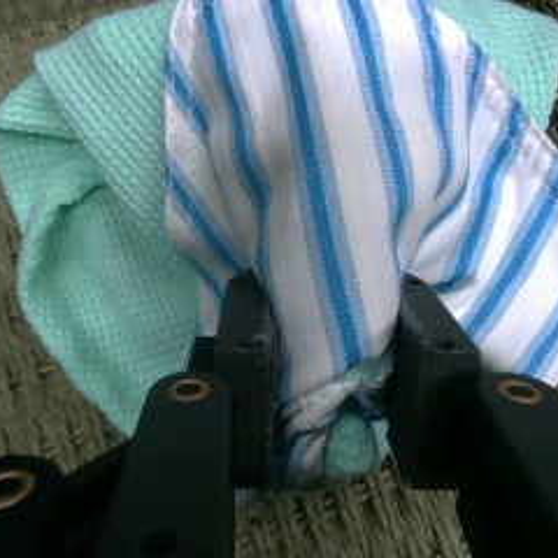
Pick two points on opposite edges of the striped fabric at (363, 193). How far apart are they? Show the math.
Real size ≈ 7.5 cm
Edge pixels: (194, 262), (532, 125)
Size in the image = √((532 - 194)² + (262 - 125)²) = 365 px
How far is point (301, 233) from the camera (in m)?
0.086
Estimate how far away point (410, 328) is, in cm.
8.2
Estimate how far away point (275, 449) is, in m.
0.089
